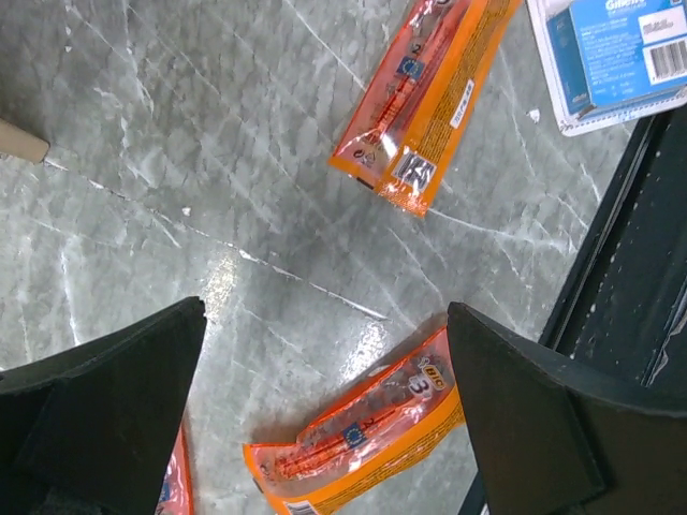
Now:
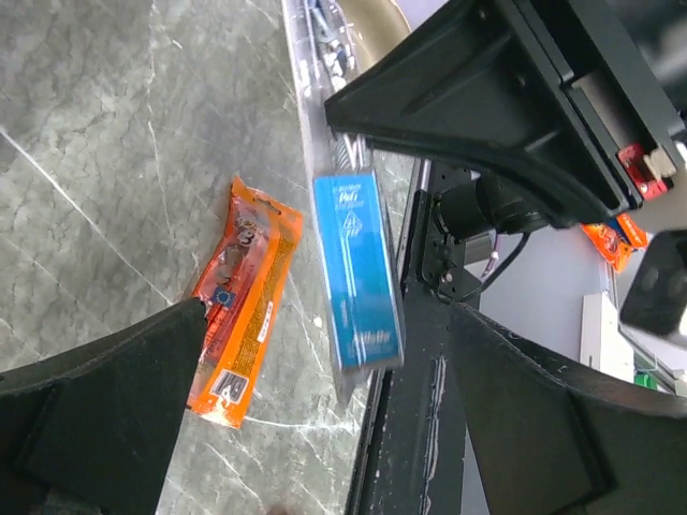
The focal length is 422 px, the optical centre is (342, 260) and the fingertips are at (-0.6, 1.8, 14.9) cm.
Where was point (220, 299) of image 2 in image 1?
[407, 70]
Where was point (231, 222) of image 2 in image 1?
out of view
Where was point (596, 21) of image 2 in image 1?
out of view
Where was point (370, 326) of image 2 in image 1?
out of view
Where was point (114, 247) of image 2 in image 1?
[302, 17]
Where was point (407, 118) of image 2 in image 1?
out of view
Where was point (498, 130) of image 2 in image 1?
out of view
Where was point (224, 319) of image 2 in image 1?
[411, 93]
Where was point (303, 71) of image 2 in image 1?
out of view
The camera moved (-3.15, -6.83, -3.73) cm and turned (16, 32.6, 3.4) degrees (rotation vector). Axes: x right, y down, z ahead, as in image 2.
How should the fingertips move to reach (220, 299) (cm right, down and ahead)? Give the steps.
In image 1: (407, 70)
Lens distortion: small
With the camera's turn undone = (407, 70) rotated by (-16, -32.6, -3.4) degrees = (151, 196)
Disparity in y = 196 - 299 = -103 px
Pixels from centre = 196 - 260 = -64 px
Depth = (focal length * move down - pixels from centre * move ahead) / disparity = (422 * (-6.83) - (-64) * (-3.73)) / (-103) = (-2882.26 - 238.72) / (-103) = -3120.98 / (-103) = 30.3 cm
Right of the camera = (x - centre x) * depth / focal length = (220 - 342) * 30.3 / 422 = -8.8 cm
Down from the camera = (y - centre y) * depth / focal length = (299 - 260) * 30.3 / 422 = 2.8 cm
Offset = (right, down, depth) - fingertips = (-8.8, 2.8, 30.3) - (-0.6, 1.8, 14.9) = (-8.2, 1.0, 15.4) cm
Would closing now pinch that exact spot? no
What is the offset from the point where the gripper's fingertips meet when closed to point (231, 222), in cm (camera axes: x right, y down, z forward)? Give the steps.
In image 1: out of view, so can't triangulate
Depth ≈ 32.8 cm
Right of the camera = (x - centre x) * depth / focal length = (231 - 342) * 32.8 / 422 = -8.6 cm
Down from the camera = (y - centre y) * depth / focal length = (222 - 260) * 32.8 / 422 = -3.0 cm
Offset = (right, down, depth) - fingertips = (-8.6, -3.0, 32.8) - (-0.6, 1.8, 14.9) = (-8.0, -4.8, 17.9) cm
Would closing now pinch that exact spot? no
